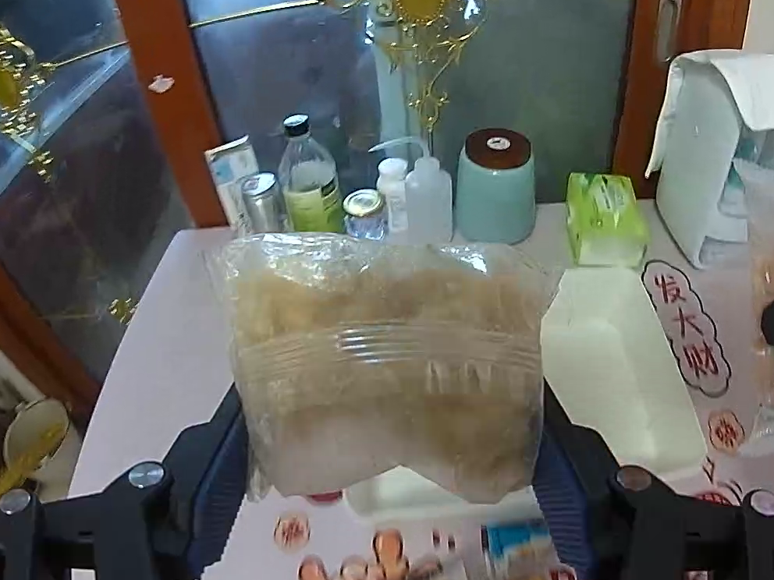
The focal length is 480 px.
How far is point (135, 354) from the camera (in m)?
0.570
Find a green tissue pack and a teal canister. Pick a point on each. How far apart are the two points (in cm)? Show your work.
Green tissue pack: pixel (601, 206), depth ~ 58.6 cm
Teal canister: pixel (497, 160), depth ~ 57.9 cm
Gap in the image plane ~ 15.6 cm
Depth gap = 58.6 - 57.9 = 0.7 cm
Total distance = sqrt(gap in the image plane**2 + depth gap**2) = sqrt(15.6**2 + 0.7**2) = 15.6 cm
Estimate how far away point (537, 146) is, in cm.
69.0
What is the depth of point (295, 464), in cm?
9.1
